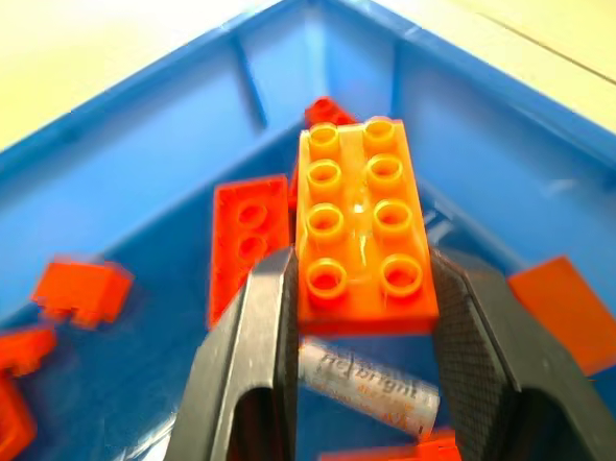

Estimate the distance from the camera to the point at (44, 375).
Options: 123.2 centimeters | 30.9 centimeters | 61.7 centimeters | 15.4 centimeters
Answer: 15.4 centimeters
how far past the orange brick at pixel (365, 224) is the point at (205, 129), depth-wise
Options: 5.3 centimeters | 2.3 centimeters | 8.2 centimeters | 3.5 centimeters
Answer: 8.2 centimeters
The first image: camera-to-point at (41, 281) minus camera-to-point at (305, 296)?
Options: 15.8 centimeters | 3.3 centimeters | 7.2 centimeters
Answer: 7.2 centimeters
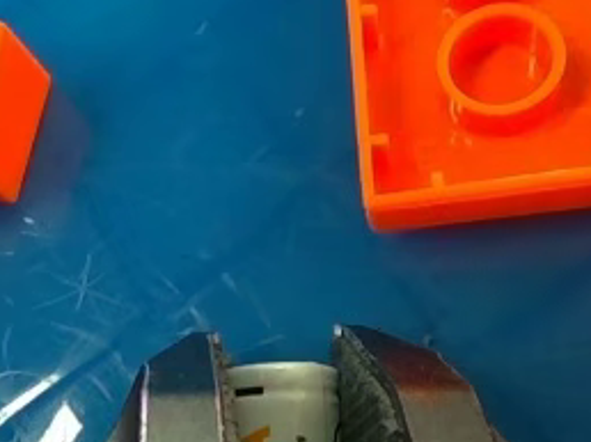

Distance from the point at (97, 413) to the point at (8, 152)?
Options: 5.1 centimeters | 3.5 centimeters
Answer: 3.5 centimeters
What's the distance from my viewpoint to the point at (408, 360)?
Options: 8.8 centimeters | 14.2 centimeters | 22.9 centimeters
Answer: 8.8 centimeters
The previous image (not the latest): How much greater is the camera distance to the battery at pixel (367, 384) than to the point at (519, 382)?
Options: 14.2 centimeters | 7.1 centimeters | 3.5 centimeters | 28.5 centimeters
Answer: 7.1 centimeters
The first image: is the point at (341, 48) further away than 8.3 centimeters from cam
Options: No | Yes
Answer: Yes
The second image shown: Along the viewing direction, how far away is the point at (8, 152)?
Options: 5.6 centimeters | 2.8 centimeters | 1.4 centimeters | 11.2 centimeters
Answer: 11.2 centimeters
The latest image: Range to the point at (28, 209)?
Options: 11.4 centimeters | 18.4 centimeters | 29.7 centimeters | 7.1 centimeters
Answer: 11.4 centimeters
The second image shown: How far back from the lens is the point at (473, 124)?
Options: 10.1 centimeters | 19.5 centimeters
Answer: 10.1 centimeters
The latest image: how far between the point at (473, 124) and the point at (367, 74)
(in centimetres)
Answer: 1.2 centimeters
